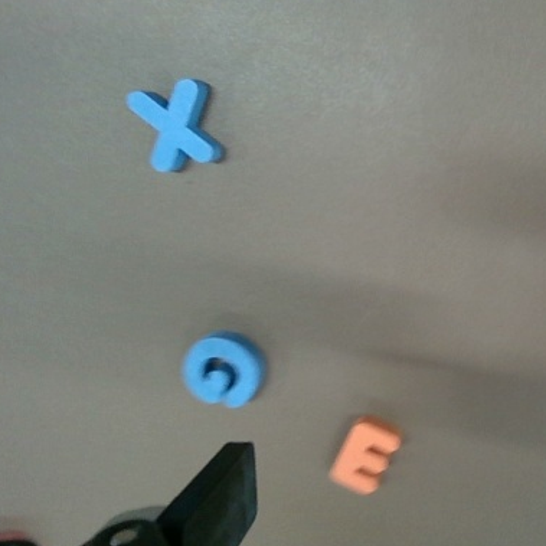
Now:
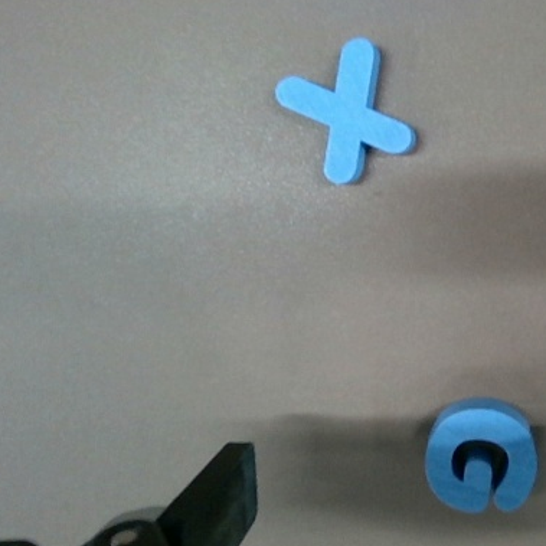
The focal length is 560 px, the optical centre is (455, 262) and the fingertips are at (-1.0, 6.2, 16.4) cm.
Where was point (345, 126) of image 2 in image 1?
[169, 135]
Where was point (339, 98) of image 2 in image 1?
[169, 115]
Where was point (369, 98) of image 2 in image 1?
[191, 120]
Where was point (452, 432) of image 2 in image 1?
[205, 350]
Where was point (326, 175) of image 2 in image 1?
[151, 163]
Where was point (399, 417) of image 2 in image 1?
[175, 331]
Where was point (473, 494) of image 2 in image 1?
[211, 391]
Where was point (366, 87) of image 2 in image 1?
[188, 113]
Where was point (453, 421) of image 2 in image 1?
[206, 343]
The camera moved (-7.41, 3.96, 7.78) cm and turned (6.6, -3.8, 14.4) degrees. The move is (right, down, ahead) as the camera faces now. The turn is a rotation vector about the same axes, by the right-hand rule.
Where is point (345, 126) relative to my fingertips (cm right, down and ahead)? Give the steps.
Same point in image 1: (169, 135)
Lens distortion: small
Corrected for the turn = (169, 135) rotated by (-6.6, 3.8, -14.4) degrees = (204, 270)
Parallax in y = 270 − 126 = 144 px
Pixels from centre = 270 − 262 = 8 px
Depth = (focal length × move down − pixels from centre × move ahead) / parallax = (560 × 3.96 − 8 × 7.78) / 144 = (2217.6 − 62.24) / 144 = 2155.36 / 144 = 15.0 cm
Right of the camera = (x − centre x) × depth / focal length = (345 − 455) × 15.0 / 560 = -2.9 cm
Down from the camera = (y − centre y) × depth / focal length = (126 − 262) × 15.0 / 560 = -3.6 cm
Offset = (right, down, depth) − fingertips = (-2.9, -3.6, 15.0) − (-1.0, 6.2, 16.4) = (-1.9, -9.8, -1.4) cm
Would the fingertips close on that exact spot? no
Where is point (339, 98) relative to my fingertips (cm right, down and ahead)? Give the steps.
Same point in image 1: (169, 115)
Lens distortion: small
Corrected for the turn = (169, 115) rotated by (-6.6, 3.8, -14.4) degrees = (200, 252)
Parallax in y = 252 − 98 = 154 px
Pixels from centre = 252 − 262 = -10 px
Depth = (focal length × move down − pixels from centre × move ahead) / parallax = (560 × 3.96 − (-10) × 7.78) / 154 = (2217.6 − (-77.8)) / 154 = 2295.4 / 154 = 14.9 cm
Right of the camera = (x − centre x) × depth / focal length = (339 − 455) × 14.9 / 560 = -3.1 cm
Down from the camera = (y − centre y) × depth / focal length = (98 − 262) × 14.9 / 560 = -4.4 cm
Offset = (right, down, depth) − fingertips = (-3.1, -4.4, 14.9) − (-1.0, 6.2, 16.4) = (-2.1, -10.6, -1.5) cm
Would the fingertips close on that exact spot? no
